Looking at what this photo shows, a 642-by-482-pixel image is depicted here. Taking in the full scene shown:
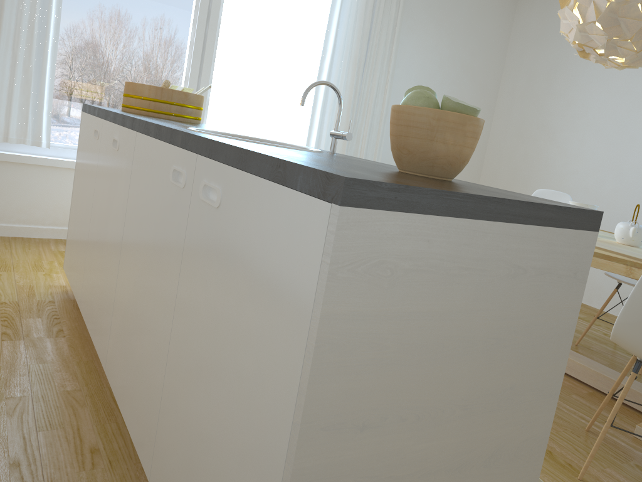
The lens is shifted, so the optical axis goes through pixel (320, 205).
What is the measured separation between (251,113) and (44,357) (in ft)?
8.90

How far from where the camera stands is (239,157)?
41.2 inches

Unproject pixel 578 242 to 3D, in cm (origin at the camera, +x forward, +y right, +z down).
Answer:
(104, 48, 7)

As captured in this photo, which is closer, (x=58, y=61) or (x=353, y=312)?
(x=353, y=312)

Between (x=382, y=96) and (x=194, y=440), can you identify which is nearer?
(x=194, y=440)

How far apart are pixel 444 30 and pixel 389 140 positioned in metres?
1.16

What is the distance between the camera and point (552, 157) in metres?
5.04

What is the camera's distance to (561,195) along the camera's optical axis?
4.05 meters

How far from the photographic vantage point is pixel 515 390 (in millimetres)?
1027

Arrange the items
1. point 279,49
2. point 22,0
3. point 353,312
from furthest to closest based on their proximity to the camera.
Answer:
point 279,49
point 22,0
point 353,312

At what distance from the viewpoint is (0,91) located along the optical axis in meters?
3.34

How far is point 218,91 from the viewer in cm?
425

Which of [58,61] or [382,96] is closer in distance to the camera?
[58,61]

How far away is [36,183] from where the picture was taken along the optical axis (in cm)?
365

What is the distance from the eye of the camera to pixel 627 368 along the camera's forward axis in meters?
2.12

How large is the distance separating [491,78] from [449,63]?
59 centimetres

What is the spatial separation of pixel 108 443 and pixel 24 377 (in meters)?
0.50

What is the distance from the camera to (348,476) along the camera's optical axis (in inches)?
33.6

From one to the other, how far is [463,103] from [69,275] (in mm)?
2213

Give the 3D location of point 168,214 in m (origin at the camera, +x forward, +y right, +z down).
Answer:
(1.40, -0.38, 0.02)

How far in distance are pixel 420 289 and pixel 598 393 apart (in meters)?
2.36

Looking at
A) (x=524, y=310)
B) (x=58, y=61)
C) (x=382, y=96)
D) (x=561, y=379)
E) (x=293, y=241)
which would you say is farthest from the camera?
(x=382, y=96)

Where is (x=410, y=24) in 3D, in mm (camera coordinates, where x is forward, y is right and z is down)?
(4916, 797, -1609)
